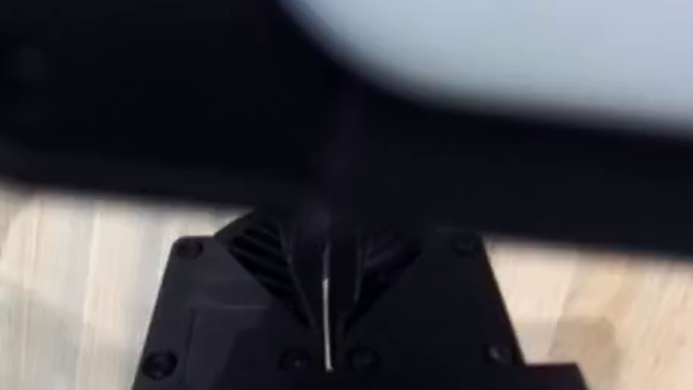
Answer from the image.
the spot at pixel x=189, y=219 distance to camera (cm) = 33.3
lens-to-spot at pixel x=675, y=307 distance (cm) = 31.5
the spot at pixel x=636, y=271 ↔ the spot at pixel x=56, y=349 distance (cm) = 36.0
